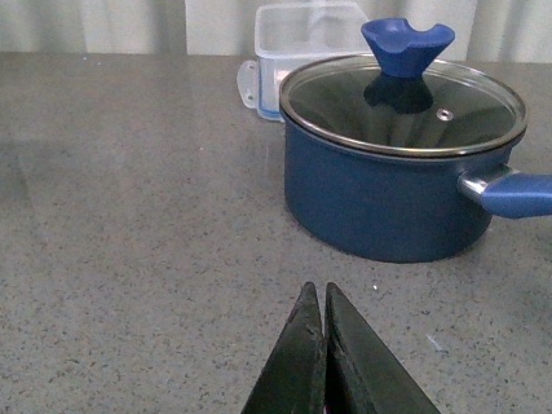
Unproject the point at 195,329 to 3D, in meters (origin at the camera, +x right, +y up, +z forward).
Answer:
(-0.047, -0.071, 0.301)

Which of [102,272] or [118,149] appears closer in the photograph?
[102,272]

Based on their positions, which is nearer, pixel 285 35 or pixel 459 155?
pixel 459 155

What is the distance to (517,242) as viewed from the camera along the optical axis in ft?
1.215

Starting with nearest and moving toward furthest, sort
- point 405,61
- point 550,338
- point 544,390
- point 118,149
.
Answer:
point 544,390 → point 550,338 → point 405,61 → point 118,149

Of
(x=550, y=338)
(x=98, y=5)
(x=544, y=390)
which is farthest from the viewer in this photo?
(x=98, y=5)

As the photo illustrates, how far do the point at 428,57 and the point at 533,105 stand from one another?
1.058 feet

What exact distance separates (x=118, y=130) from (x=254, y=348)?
318 mm

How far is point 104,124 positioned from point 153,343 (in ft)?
1.017

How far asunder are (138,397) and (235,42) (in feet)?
1.832

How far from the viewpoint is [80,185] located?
431 millimetres

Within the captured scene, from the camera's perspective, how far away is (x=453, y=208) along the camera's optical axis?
323 mm

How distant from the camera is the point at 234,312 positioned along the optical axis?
0.312 metres

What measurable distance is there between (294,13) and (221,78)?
0.143 meters

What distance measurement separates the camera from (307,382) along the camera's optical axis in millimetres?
73

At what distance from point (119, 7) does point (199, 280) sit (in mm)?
505

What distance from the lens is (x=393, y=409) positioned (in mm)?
69

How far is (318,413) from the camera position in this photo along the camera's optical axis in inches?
2.75

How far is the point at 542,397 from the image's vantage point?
26.7 cm

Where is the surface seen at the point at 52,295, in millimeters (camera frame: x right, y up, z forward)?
(-141, -56, 323)

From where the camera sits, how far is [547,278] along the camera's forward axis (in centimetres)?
33.9

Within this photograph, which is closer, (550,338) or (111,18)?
(550,338)

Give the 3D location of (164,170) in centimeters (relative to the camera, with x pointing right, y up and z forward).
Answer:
(-9.9, 3.3, 45.4)
